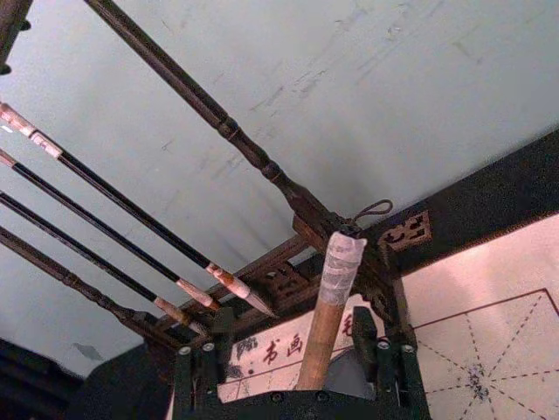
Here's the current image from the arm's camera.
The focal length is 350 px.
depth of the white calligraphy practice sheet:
0.23 m
